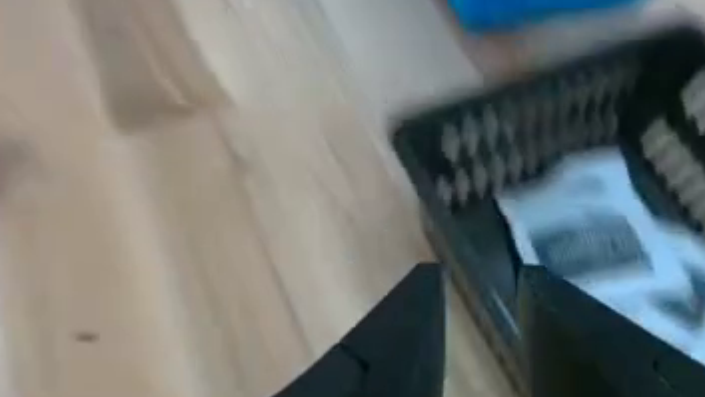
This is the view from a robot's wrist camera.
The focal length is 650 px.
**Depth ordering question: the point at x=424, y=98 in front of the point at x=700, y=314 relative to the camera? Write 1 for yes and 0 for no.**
0

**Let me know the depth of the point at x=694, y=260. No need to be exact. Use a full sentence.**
The camera sees the point at x=694, y=260 at a depth of 0.20 m.

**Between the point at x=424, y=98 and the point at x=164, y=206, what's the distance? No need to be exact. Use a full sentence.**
The estimated distance from the point at x=164, y=206 to the point at x=424, y=98 is 0.10 m.

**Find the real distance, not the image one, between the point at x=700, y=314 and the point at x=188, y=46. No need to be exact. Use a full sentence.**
Taking depth into account, the point at x=700, y=314 and the point at x=188, y=46 are 0.20 m apart.

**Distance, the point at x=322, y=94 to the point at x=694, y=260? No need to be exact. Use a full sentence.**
The distance of the point at x=322, y=94 from the point at x=694, y=260 is about 0.14 m.

